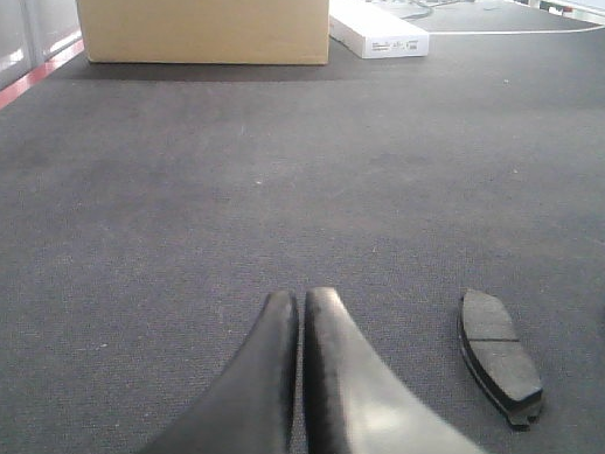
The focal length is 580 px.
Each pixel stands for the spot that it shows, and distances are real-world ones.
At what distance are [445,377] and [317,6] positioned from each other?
846 mm

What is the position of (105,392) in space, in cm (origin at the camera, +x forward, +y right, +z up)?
(34.6, -11.4, -9.6)

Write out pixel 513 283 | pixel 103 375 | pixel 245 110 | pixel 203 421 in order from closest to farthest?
pixel 203 421 → pixel 103 375 → pixel 513 283 → pixel 245 110

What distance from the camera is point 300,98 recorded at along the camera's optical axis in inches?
35.05

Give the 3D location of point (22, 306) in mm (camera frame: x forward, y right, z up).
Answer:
(416, -198, -56)

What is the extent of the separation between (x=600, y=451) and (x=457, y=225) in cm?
24.1

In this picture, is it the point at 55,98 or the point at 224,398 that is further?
the point at 55,98

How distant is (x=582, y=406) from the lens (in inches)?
13.36

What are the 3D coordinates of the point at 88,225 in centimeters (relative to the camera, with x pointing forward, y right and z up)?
(51.8, -19.1, 0.1)

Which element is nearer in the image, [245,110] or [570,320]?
[570,320]

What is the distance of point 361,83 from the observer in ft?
3.20

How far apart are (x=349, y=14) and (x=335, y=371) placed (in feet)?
4.51

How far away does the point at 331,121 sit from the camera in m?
0.79

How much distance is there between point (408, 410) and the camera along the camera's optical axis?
0.08m

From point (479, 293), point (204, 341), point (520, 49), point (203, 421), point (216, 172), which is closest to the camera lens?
point (203, 421)

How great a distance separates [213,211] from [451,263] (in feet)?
0.73

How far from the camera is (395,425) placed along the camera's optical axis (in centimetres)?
7.6

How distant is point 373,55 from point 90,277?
2.786 ft

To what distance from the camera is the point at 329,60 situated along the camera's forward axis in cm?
113.5

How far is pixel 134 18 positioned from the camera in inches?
40.88

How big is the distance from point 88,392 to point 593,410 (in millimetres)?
289

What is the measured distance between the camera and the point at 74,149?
68.4 centimetres
